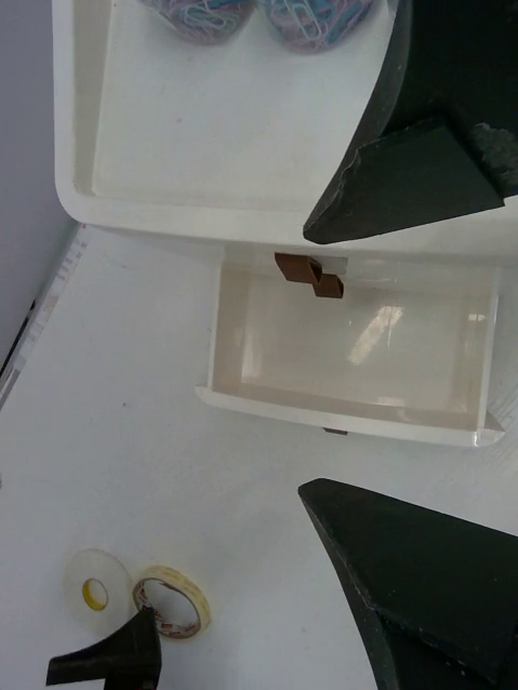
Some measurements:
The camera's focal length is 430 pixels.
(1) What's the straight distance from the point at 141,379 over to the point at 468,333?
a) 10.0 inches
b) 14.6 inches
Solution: b)
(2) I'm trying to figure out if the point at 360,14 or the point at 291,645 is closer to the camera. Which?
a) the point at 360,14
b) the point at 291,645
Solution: a)
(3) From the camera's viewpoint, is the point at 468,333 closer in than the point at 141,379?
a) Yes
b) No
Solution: a)
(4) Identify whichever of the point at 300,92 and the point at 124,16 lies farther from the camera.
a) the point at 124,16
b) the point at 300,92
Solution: a)
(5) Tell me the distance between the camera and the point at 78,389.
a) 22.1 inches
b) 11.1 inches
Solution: a)
